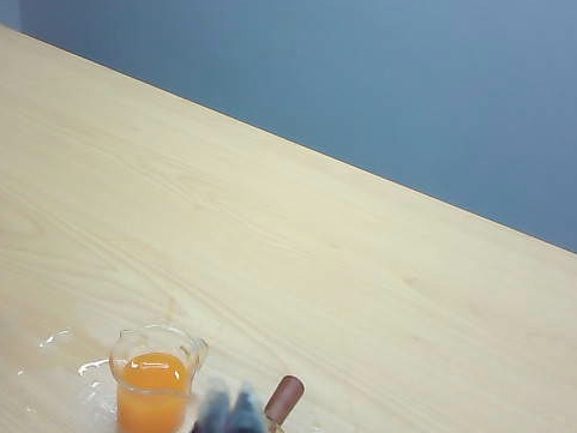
From where the picture was taken, the spot at pixel (416, 269) is about 614 mm away.
The orange cup @ (155, 383) appears at a camera distance of 388 mm.
Between the spot at pixel (502, 400) and the spot at pixel (280, 100), the nearer to the camera turns out to be the spot at pixel (502, 400).
The picture puts the spot at pixel (409, 121) at a depth of 1342 mm.
The distance between the lens and the spot at pixel (436, 332) is 540 mm.
Of the spot at pixel (19, 389) and the spot at pixel (78, 79), the one sitting further away is the spot at pixel (78, 79).
